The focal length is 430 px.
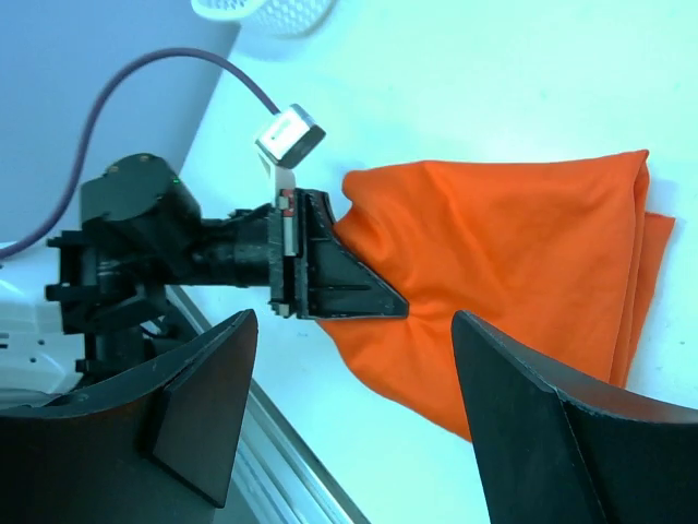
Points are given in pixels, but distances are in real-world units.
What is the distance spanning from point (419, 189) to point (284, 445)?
0.937ft

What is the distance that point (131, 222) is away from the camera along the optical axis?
0.890 feet

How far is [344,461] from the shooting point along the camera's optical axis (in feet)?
1.249

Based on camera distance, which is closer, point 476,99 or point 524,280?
point 524,280

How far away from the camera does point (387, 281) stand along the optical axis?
0.327 metres

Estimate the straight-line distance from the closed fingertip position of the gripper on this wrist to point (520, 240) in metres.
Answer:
0.179

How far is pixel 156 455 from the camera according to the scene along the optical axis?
76mm

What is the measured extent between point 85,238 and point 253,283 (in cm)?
11.8

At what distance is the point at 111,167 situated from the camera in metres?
0.287

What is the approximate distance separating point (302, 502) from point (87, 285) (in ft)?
0.882

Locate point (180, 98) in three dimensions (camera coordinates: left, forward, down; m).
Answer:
(0.283, 0.680, -0.272)

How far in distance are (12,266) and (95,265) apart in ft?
0.218

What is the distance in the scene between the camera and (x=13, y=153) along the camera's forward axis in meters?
0.577

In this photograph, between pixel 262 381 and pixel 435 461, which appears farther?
pixel 262 381

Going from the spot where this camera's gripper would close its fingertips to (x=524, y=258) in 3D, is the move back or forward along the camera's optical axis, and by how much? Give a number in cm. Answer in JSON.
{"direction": "forward", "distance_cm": 13.7}

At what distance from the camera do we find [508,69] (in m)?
0.339

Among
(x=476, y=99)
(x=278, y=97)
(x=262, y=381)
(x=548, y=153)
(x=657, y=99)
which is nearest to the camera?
(x=657, y=99)

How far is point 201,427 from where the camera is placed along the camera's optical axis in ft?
0.319

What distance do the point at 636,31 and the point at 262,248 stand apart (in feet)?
0.970

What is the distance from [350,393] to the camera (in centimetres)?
38.8

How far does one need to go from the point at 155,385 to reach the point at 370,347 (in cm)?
26.6

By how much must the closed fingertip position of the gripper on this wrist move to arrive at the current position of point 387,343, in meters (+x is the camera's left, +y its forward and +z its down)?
(-0.025, 0.184, 0.040)

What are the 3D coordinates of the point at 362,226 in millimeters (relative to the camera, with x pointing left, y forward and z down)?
(-4, 338, -33)

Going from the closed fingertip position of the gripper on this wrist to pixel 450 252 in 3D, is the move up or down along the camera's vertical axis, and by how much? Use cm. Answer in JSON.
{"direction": "up", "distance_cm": 3.0}

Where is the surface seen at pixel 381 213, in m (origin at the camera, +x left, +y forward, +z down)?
(-0.018, 0.326, -0.042)

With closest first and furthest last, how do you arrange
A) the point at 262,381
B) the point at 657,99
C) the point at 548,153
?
the point at 657,99 → the point at 548,153 → the point at 262,381

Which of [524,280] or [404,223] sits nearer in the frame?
[524,280]
